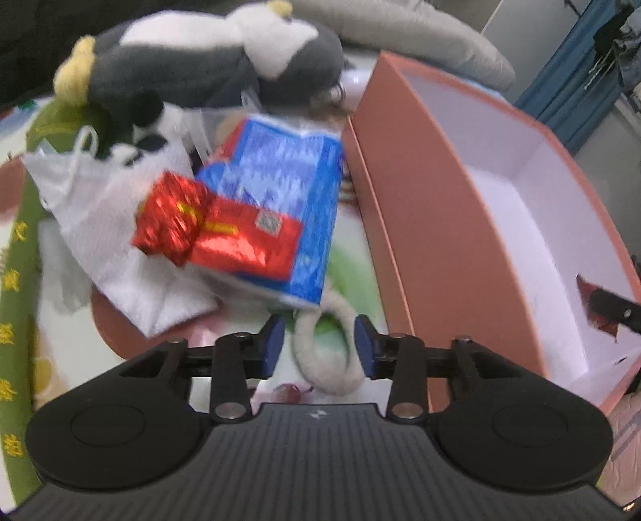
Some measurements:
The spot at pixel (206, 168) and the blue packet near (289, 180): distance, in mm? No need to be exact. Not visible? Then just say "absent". About 60 mm
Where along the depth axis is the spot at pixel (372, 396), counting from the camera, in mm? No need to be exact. About 194 mm
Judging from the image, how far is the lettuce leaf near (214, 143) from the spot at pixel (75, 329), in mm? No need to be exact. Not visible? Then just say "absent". absent
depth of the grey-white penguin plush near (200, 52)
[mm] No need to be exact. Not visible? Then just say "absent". About 210 mm
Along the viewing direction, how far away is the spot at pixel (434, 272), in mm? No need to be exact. About 180 mm
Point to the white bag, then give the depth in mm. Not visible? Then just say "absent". (100, 225), 145 mm
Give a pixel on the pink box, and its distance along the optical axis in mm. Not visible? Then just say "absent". (409, 192), 209 mm
